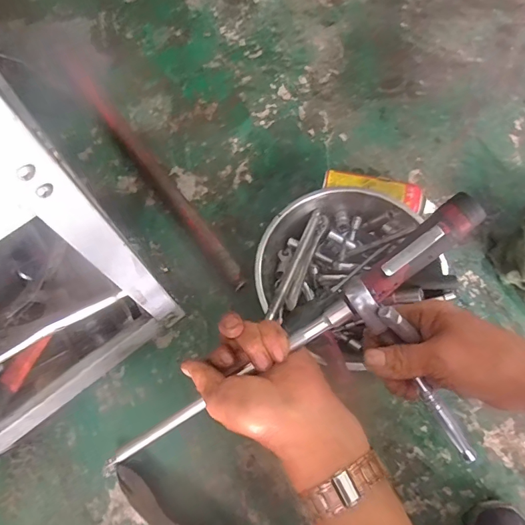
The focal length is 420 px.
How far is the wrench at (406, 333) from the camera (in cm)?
33.1
